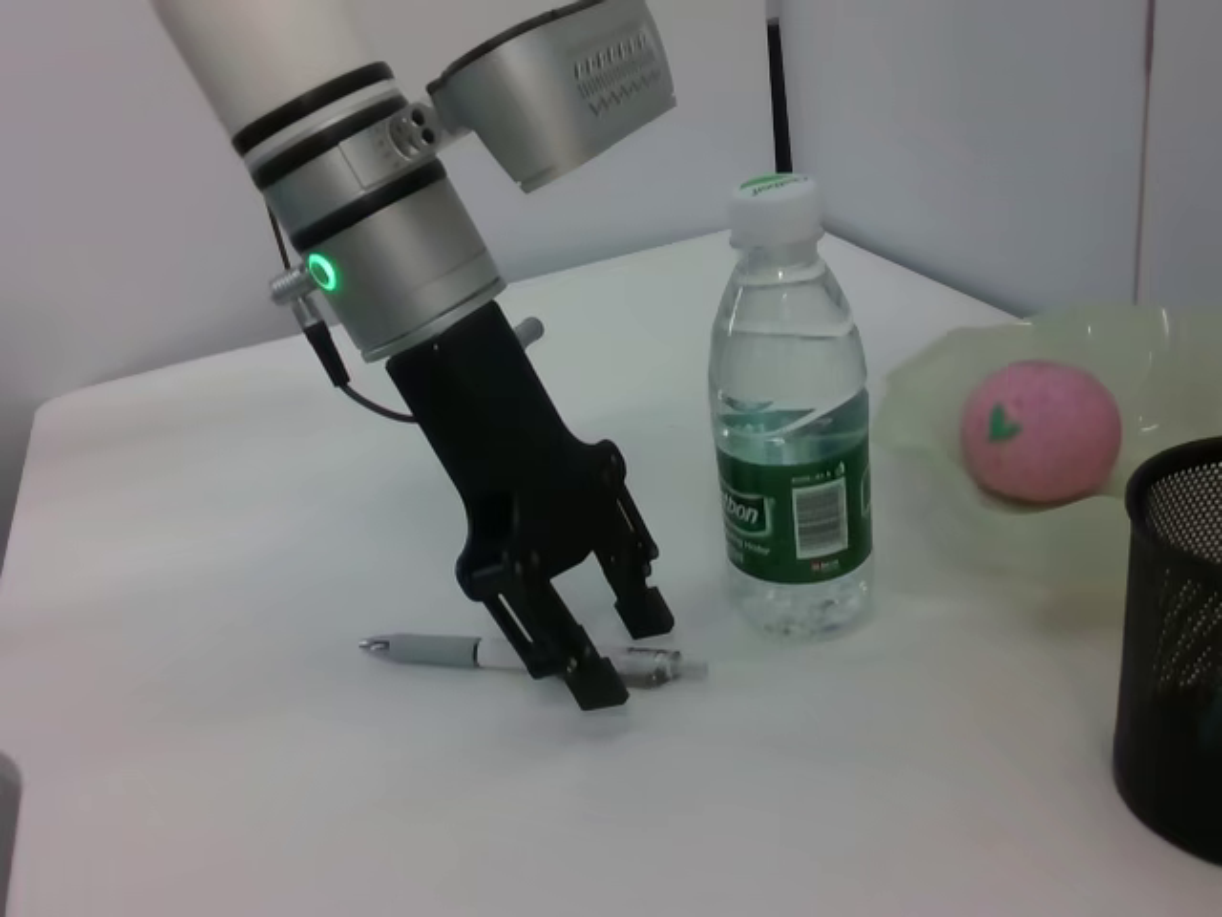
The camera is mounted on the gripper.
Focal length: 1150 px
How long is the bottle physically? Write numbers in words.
eighteen centimetres
